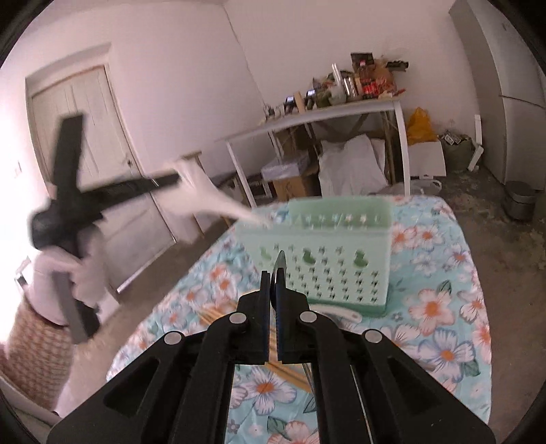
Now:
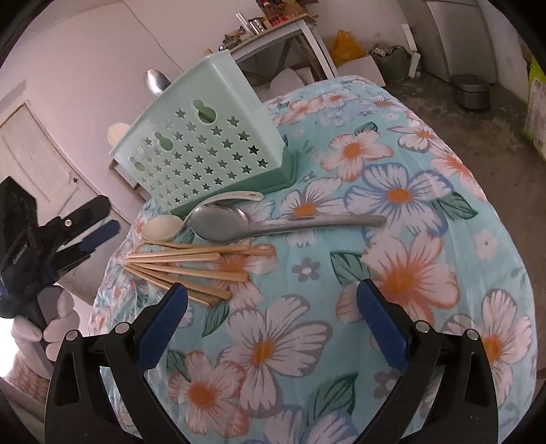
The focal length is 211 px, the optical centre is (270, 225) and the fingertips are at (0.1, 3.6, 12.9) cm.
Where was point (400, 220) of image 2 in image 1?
[442, 369]
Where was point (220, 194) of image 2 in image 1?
[331, 306]
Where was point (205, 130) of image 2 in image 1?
[351, 269]
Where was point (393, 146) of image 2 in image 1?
[456, 313]
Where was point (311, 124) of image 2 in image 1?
[406, 261]
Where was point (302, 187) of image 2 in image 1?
[393, 325]
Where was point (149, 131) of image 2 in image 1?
[299, 244]
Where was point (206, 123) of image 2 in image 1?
[356, 267]
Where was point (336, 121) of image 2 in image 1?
[426, 268]
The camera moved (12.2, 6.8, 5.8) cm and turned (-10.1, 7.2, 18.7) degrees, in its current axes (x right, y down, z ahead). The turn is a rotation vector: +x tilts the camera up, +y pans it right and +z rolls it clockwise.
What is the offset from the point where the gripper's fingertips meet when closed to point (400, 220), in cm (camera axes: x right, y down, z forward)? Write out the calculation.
Same point in image 1: (442, 369)
Lens distortion: too large to triangulate
Depth ~ 11.2 cm
Right of the camera ~ 8.0 cm
Down from the camera ~ -0.4 cm
From the fingertips = (right, down, depth) - fingertips = (8.0, -0.4, 11.2) - (0.1, 3.6, 12.9) = (7.9, -4.0, -1.7) cm
Between the fingers? no
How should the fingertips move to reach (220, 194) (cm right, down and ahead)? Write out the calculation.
Same point in image 1: (331, 306)
Lens distortion: too large to triangulate
Depth ~ 21.7 cm
Right of the camera ~ -5.2 cm
Down from the camera ~ -3.4 cm
From the fingertips = (right, down, depth) - fingertips = (-5.2, -3.4, 21.7) - (0.1, 3.6, 12.9) = (-5.3, -7.0, 8.8) cm
Between the fingers? no
